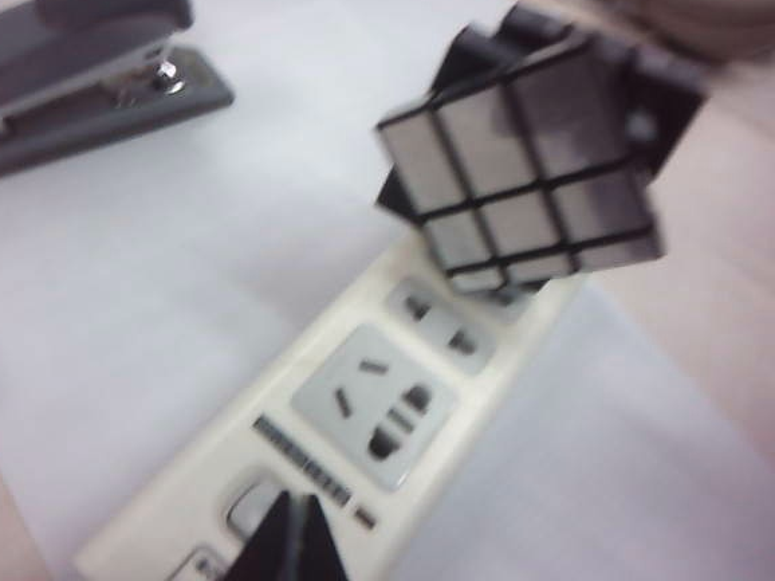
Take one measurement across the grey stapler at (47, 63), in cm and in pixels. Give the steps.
Physical size ≈ 5.0 cm
Edges: (28, 2), (76, 150)
Size in pixels = sqrt((76 - 28)^2 + (150 - 2)^2) = 156 px
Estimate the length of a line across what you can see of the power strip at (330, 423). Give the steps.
Physical size ≈ 5.3 cm
Edges: (272, 364), (421, 517)
Size in pixels = sqrt((421 - 272)^2 + (517 - 364)^2) = 214 px
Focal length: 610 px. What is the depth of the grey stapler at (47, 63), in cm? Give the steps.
Distance = focal length * physical size / size in pixels = 610 * 5.0 / 156 = 19.6 cm
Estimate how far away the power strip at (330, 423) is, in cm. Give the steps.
Distance = focal length * physical size / size in pixels = 610 * 5.3 / 214 = 15.1 cm
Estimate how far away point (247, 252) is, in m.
0.216
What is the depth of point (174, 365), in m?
0.188
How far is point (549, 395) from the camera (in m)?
0.216
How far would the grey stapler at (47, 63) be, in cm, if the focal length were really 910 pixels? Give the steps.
Distance = focal length * physical size / size in pixels = 910 * 5.0 / 156 = 29.2 cm
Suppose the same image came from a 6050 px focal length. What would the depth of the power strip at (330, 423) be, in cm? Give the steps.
Distance = focal length * physical size / size in pixels = 6050 * 5.3 / 214 = 149.8 cm
